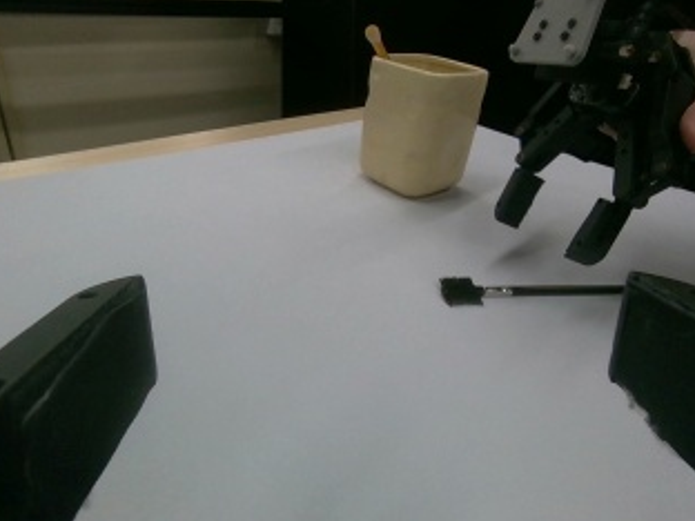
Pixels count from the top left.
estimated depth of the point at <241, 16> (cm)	123
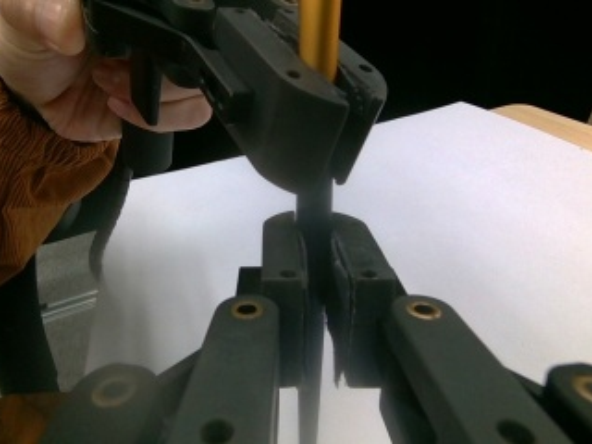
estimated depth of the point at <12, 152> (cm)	21
